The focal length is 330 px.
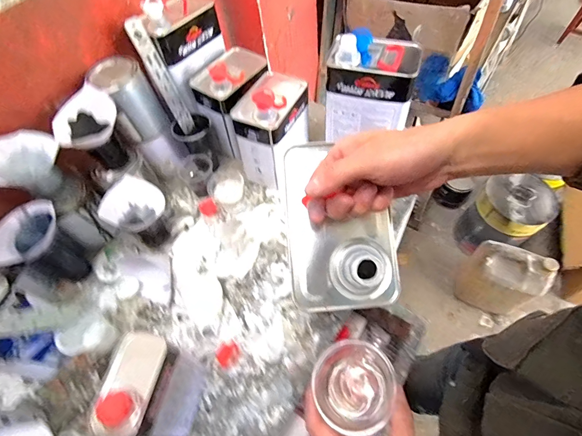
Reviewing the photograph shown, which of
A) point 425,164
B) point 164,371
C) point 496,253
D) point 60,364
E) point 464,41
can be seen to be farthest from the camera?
point 496,253

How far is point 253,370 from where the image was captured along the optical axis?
56.2cm

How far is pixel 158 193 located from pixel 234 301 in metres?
0.27

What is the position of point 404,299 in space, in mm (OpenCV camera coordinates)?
(489, 352, 1434)

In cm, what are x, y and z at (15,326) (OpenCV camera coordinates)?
(-36.8, 14.6, 45.1)

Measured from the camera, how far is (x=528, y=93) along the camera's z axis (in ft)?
7.01

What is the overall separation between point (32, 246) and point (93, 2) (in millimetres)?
467

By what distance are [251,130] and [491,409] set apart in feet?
1.83

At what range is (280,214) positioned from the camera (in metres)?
0.73

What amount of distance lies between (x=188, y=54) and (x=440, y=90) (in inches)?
28.89

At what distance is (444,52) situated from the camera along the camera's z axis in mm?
935

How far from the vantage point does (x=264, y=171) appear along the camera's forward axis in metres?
0.74

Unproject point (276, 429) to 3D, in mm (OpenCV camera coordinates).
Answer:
(-23, 333, 522)

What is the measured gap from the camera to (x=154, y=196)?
688mm

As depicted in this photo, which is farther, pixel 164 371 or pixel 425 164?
pixel 164 371

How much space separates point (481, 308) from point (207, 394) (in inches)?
49.27

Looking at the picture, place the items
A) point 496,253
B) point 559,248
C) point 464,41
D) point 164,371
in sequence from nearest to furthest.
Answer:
1. point 164,371
2. point 464,41
3. point 496,253
4. point 559,248

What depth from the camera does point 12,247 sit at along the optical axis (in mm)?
581

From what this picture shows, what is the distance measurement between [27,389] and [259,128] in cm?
62.1

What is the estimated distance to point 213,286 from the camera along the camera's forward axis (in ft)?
2.03

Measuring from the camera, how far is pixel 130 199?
0.68 m

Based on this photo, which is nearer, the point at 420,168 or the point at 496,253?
the point at 420,168

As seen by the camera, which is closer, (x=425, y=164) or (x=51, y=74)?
(x=425, y=164)
